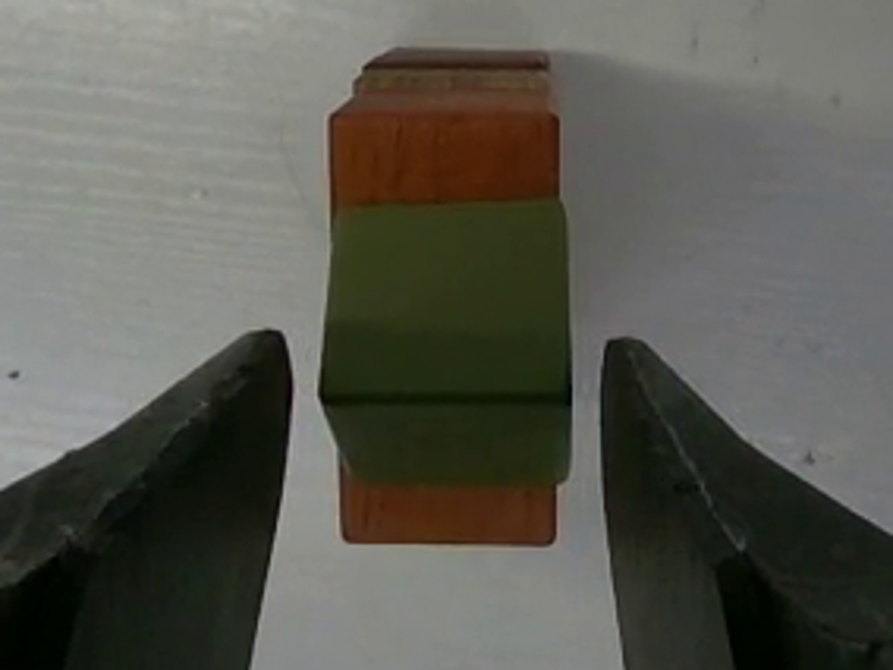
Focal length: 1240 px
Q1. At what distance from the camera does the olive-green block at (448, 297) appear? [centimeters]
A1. 14.8 cm

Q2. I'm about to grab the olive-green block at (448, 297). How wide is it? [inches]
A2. 1.1 in

